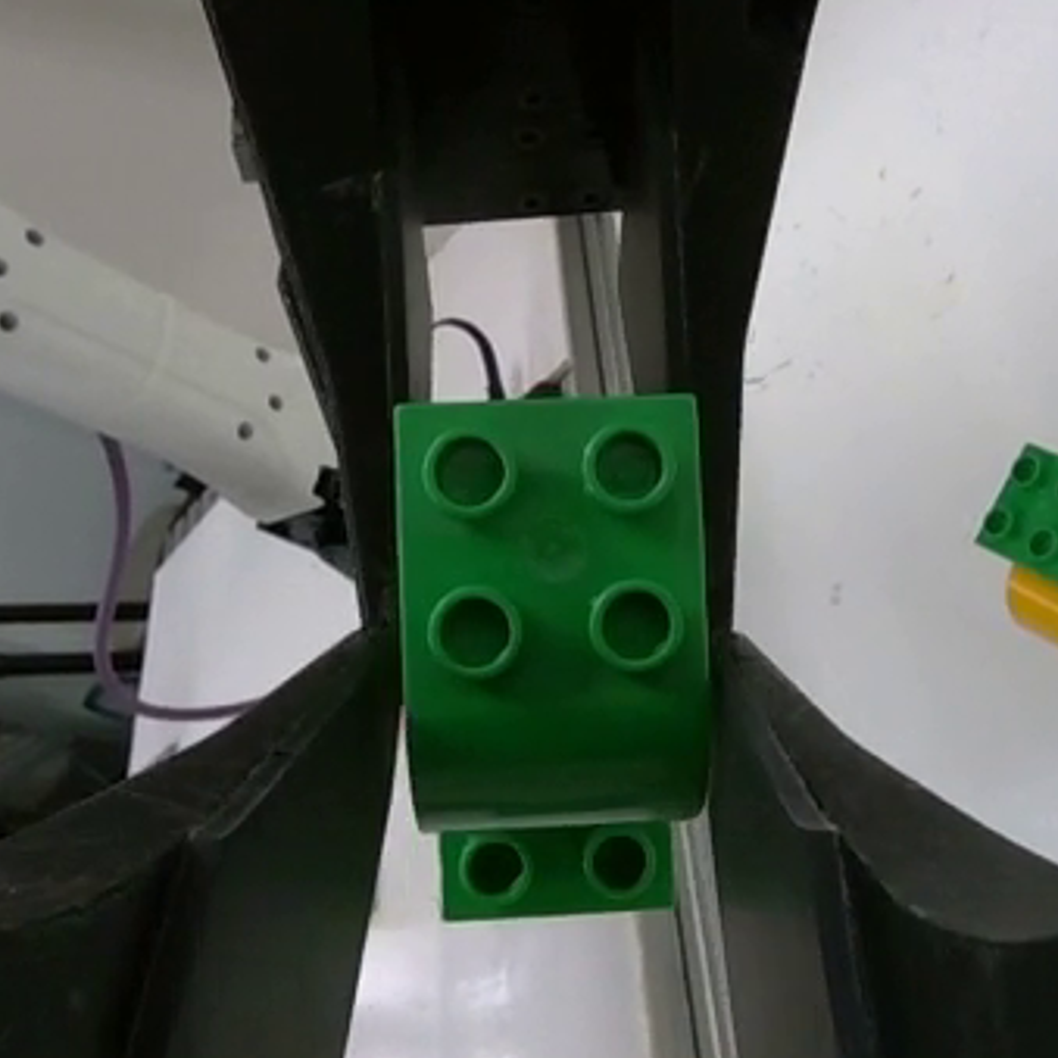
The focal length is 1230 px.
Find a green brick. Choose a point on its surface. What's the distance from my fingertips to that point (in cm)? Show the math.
Where the fingertips would meet: pixel (547, 654), depth ~ 14.9 cm
Green brick: pixel (557, 694), depth ~ 13.0 cm
Ahead = object depth - fingertip depth = 13.0 - 14.9 = -1.9 cm
Right of the fingertips ~ 0.2 cm
Down from the fingertips ~ 0.2 cm
Distance = sqrt(ahead**2 + right**2 + down**2) = sqrt((-1.9)**2 + 0.2**2 + 0.2**2) = 1.9 cm
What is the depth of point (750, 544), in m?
0.526
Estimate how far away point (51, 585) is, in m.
2.640
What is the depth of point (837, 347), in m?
0.521
